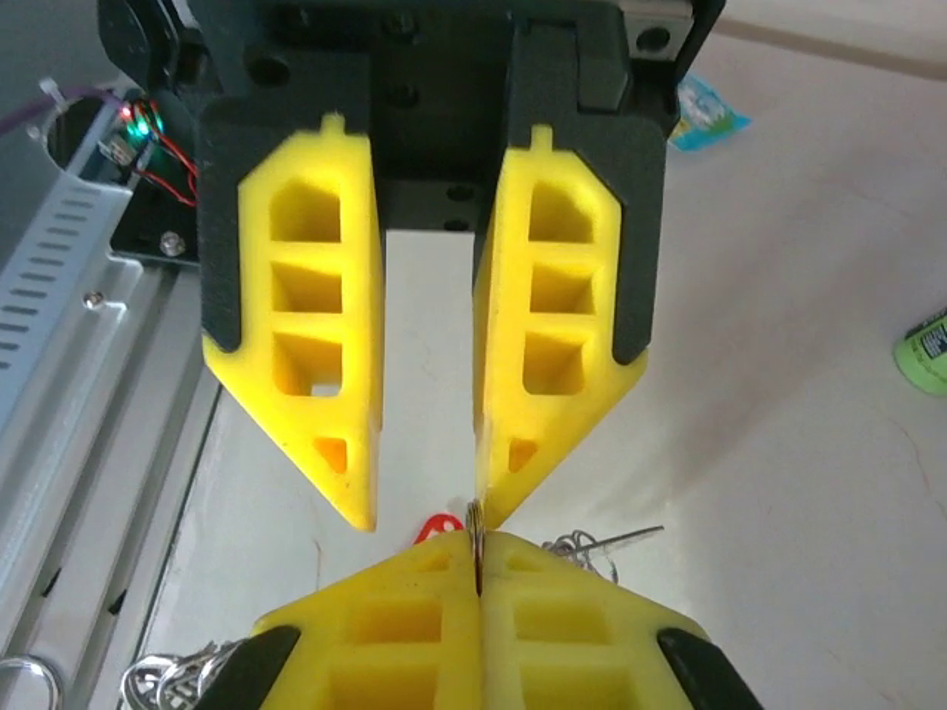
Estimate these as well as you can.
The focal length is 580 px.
Q: How distant is the green bottle from the gripper fingertips, in inches?
A: 15.7 in
